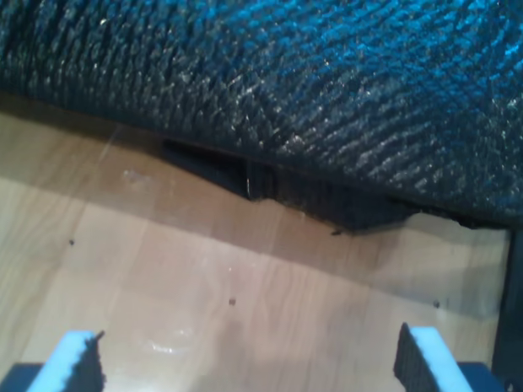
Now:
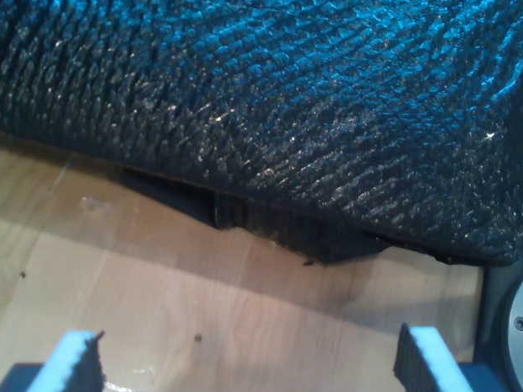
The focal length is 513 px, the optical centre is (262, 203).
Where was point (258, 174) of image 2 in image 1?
[287, 142]
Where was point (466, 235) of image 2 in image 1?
[487, 199]
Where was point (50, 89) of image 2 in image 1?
[95, 65]
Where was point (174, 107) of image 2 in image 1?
[208, 80]
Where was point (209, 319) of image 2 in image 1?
[242, 283]
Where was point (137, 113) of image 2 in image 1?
[174, 86]
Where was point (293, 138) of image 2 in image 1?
[320, 107]
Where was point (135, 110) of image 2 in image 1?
[173, 83]
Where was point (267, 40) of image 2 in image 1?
[296, 14]
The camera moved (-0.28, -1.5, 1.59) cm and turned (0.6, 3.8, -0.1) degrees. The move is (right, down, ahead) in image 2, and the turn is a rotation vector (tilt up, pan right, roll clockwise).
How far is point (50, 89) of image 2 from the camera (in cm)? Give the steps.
Match in image 1: (95, 65)
Lens distortion: small
With the camera's turn undone = (95, 65) rotated by (-0.6, -3.8, 0.1) degrees = (57, 67)
Parallax in y = 67 - 89 = -22 px
Pixels from centre = 67 - 203 = -136 px
Depth = (focal length * move down - pixels from centre * move ahead) / parallax = (513 * (-1.5) - (-136) * 1.59) / (-22) = (-769.5 - (-216.24)) / (-22) = -553.26 / (-22) = 25.1 cm
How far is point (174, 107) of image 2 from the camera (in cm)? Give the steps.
Match in image 1: (208, 80)
Lens distortion: small
With the camera's turn undone = (208, 80) rotated by (-0.6, -3.8, 0.1) degrees = (174, 84)
Parallax in y = 84 - 107 = -23 px
Pixels from centre = 84 - 203 = -119 px
Depth = (focal length * move down - pixels from centre * move ahead) / parallax = (513 * (-1.5) - (-119) * 1.59) / (-23) = (-769.5 - (-189.21)) / (-23) = -580.29 / (-23) = 25.2 cm
